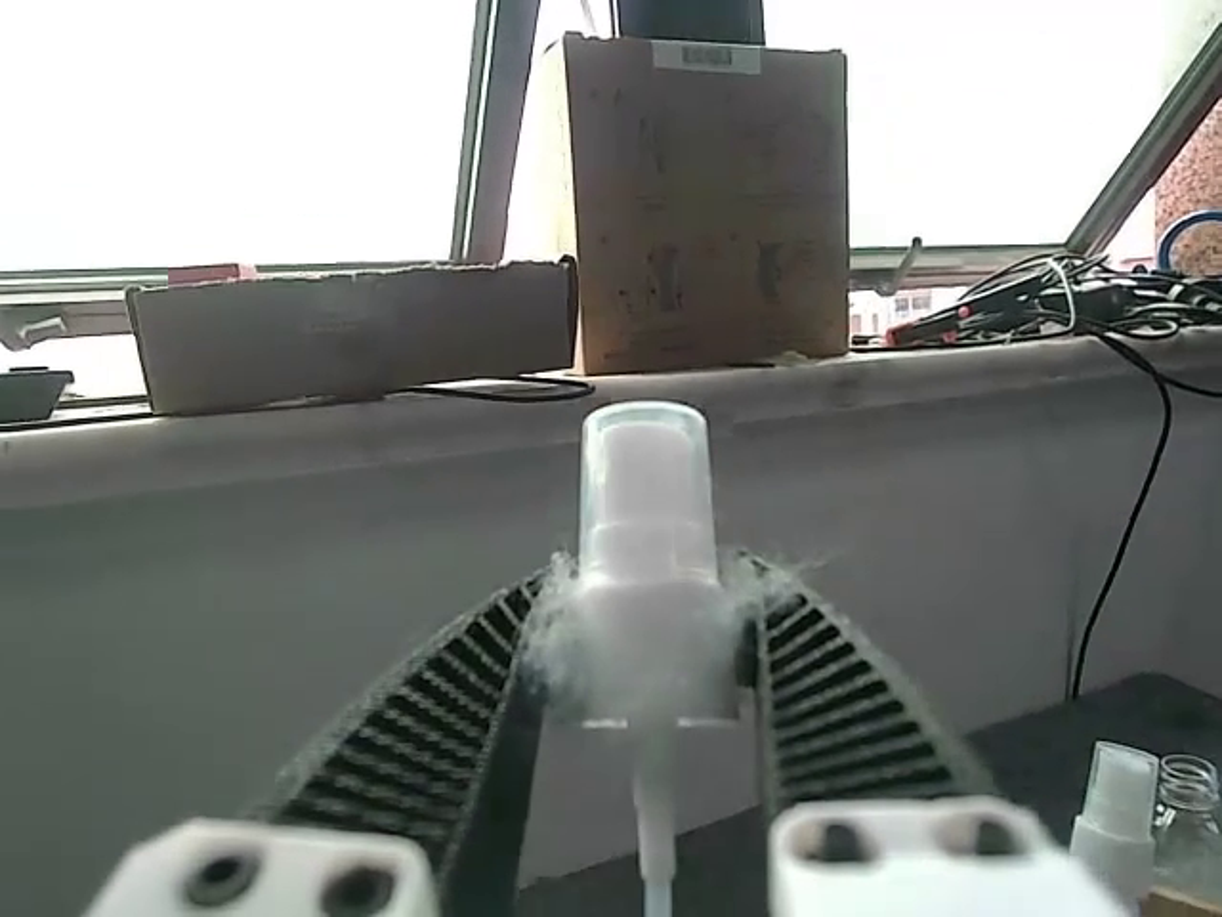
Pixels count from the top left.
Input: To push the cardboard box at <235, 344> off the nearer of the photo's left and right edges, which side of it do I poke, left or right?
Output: right
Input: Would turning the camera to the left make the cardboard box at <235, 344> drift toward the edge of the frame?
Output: no
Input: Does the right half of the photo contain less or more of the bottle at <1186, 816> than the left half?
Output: more
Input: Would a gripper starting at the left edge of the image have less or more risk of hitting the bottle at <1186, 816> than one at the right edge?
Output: less
